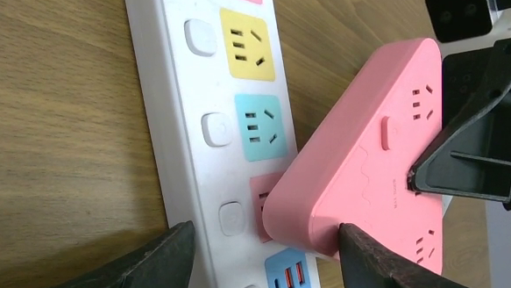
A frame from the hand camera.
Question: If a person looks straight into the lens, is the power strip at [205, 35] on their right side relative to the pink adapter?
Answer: yes

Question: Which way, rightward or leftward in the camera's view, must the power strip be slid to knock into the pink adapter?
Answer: rightward

